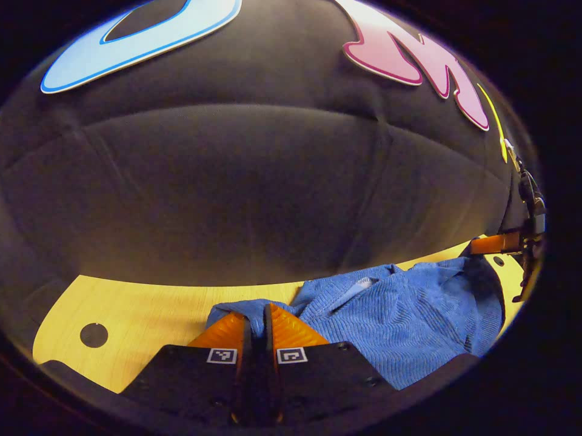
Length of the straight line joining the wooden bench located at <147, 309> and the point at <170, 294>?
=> roughly 1.9in
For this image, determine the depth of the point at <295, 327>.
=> roughly 3.9in
